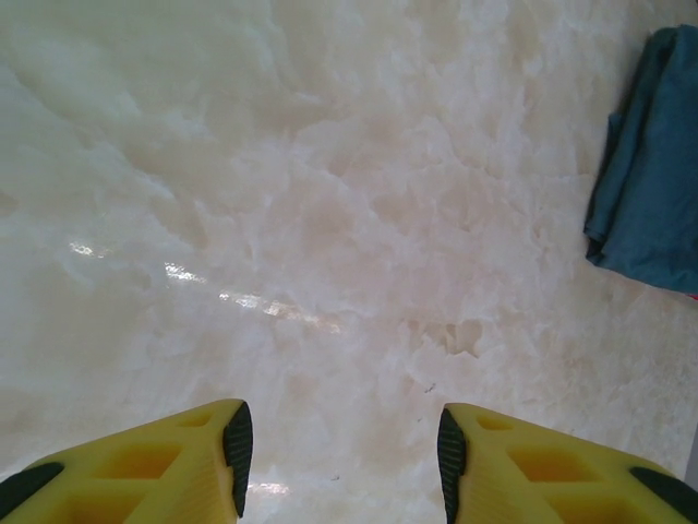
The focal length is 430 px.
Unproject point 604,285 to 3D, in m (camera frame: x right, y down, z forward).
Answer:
(0.256, 0.019, 0.415)

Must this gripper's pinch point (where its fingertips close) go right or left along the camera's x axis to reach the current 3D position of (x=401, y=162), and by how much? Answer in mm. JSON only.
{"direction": "right", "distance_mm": 34}

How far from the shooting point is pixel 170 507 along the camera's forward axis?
0.181 feet

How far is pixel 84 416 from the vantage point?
17.2cm

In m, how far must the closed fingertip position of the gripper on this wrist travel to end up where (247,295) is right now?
0.123

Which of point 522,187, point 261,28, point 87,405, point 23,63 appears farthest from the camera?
point 522,187

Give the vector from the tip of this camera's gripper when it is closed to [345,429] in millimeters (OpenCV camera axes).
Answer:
(1, 61, 156)

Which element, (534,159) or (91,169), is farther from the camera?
(534,159)

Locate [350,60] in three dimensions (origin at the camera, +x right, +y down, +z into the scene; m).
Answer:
(0.005, -0.108, 0.225)

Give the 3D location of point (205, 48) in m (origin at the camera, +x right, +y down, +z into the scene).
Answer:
(-0.059, -0.093, 0.183)

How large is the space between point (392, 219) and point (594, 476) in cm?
19.9

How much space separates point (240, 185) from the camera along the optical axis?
19.9cm

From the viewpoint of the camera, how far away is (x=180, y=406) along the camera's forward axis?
0.194 m

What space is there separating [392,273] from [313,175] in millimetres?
77

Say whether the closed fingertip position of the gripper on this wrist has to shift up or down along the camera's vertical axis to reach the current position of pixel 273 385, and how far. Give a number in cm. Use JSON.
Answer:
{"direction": "down", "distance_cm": 2.7}

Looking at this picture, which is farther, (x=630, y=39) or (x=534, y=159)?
(x=630, y=39)

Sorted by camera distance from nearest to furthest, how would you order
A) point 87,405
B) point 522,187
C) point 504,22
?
point 87,405, point 504,22, point 522,187

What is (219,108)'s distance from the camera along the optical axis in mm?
189

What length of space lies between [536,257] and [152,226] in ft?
0.936

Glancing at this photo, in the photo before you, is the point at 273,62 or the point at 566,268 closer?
the point at 273,62

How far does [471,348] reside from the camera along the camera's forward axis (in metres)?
0.308

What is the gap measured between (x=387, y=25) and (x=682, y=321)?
22.04 inches

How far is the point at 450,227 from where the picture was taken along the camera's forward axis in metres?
0.281

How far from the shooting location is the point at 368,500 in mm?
266

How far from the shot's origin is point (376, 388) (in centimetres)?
26.0

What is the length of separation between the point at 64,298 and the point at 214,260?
2.36 inches

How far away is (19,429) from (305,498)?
0.479 feet
